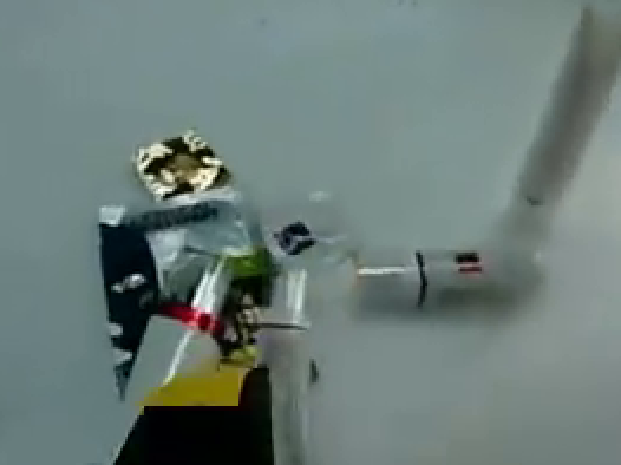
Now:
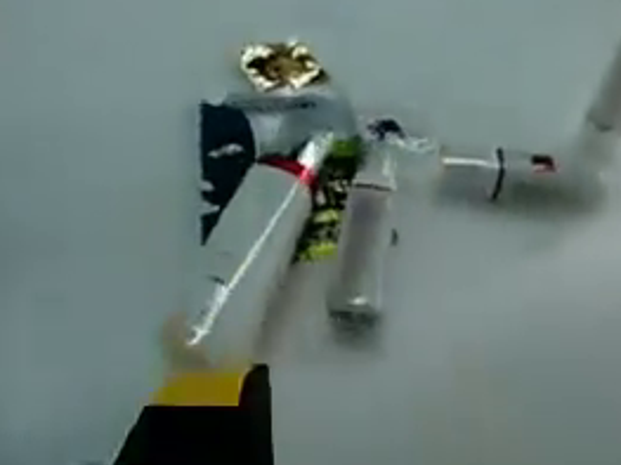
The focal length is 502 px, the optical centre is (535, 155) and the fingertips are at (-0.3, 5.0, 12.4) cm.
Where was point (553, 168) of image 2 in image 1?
[480, 267]
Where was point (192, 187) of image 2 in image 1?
[102, 328]
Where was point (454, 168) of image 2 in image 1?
[372, 279]
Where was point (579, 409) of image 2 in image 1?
out of view
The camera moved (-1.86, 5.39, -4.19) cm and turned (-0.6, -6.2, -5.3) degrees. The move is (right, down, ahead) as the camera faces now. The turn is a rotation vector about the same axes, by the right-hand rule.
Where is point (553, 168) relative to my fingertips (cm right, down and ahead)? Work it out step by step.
In image 1: (480, 267)
Lens distortion: small
Corrected for the turn = (480, 267) rotated by (0.6, 6.2, 5.3) degrees = (525, 258)
Parallax in y = 258 - 168 = 90 px
Pixels from centre = 258 - 155 = 103 px
Depth = (focal length · move down - pixels from centre · move ahead) / parallax = (502 · 5.39 - 103 · (-4.19)) / 90 = (2705.78 - (-431.57)) / 90 = 3137.35 / 90 = 34.9 cm
Right of the camera = (x - centre x) · depth / focal length = (553 - 535) · 34.9 / 502 = 1.3 cm
Down from the camera = (y - centre y) · depth / focal length = (168 - 155) · 34.9 / 502 = 0.9 cm
From the fingertips = (right, down, depth) - fingertips = (1.3, 0.9, 34.9) - (-0.3, 5.0, 12.4) = (1.6, -4.1, 22.5) cm
Between the fingers? no
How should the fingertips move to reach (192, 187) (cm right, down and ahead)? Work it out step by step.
In image 1: (102, 328)
Lens distortion: too large to triangulate
Depth by eye ≈ 25.7 cm
Right of the camera ≈ -21.3 cm
Down from the camera ≈ 2.0 cm
From the fingertips = (right, down, depth) - fingertips = (-21.3, 2.0, 25.7) - (-0.3, 5.0, 12.4) = (-21.0, -3.0, 13.3) cm
Between the fingers? no
